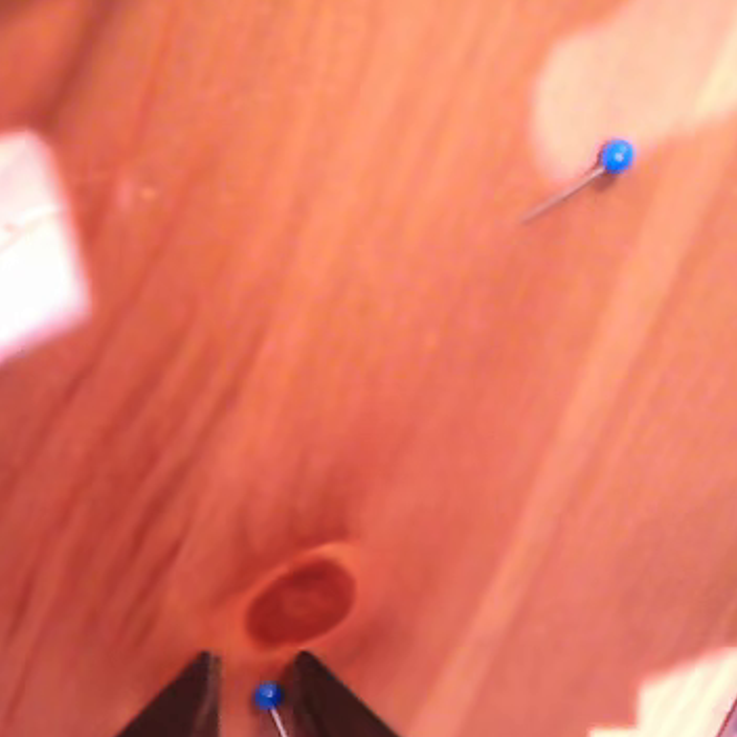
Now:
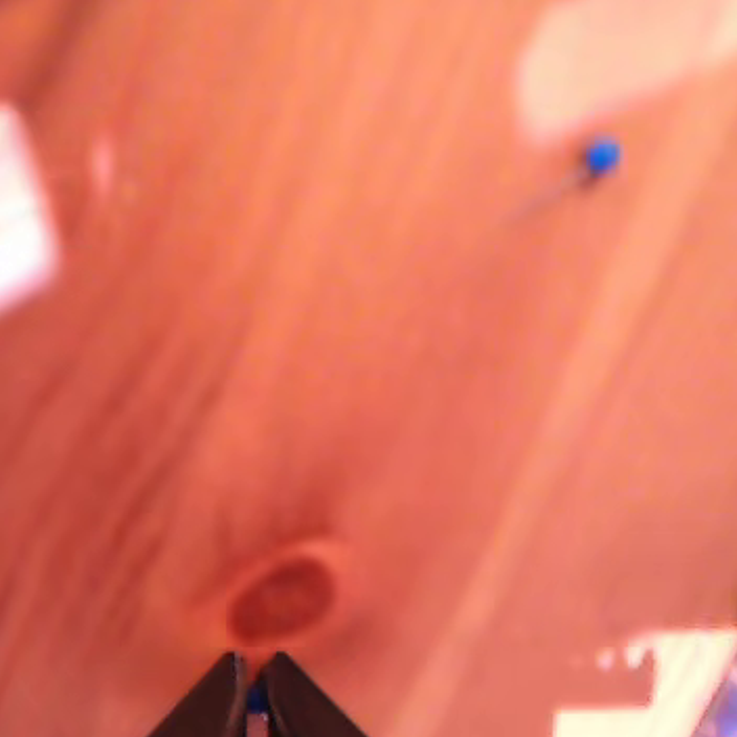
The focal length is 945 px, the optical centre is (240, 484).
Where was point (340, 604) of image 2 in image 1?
[358, 606]
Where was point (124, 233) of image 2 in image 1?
[143, 236]
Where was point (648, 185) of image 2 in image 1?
[662, 186]
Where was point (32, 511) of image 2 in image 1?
[52, 513]
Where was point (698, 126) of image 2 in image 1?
[712, 127]
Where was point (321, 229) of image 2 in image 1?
[337, 231]
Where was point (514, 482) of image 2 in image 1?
[531, 483]
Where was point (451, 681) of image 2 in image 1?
[470, 685]
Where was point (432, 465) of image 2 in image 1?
[449, 467]
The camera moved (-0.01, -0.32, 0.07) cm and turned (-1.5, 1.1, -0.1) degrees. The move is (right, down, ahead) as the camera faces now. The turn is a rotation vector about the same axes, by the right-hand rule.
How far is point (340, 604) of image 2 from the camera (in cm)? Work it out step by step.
In image 1: (358, 606)
Lens distortion: small
Without the rotation = (358, 606) rotated by (1.5, -1.1, 0.1) degrees = (339, 581)
Parallax in y = 581 − 604 = -23 px
Pixels from centre = 581 − 484 = 97 px
Depth = (focal length × move down − pixels from centre × move ahead) ÷ parallax = (945 × (-0.32) − 97 × 0.07) ÷ (-23) = (-302.4 − 6.79) ÷ (-23) = -309.19 ÷ (-23) = 13.4 cm
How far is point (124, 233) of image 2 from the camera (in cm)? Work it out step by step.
In image 1: (143, 236)
Lens distortion: small
Without the rotation = (143, 236) rotated by (1.5, -1.1, 0.1) degrees = (124, 209)
Parallax in y = 209 − 233 = -24 px
Pixels from centre = 209 − 484 = -275 px
Depth = (focal length × move down − pixels from centre × move ahead) ÷ parallax = (945 × (-0.32) − (-275) × 0.07) ÷ (-24) = (-302.4 − (-19.25)) ÷ (-24) = -283.15 ÷ (-24) = 11.8 cm
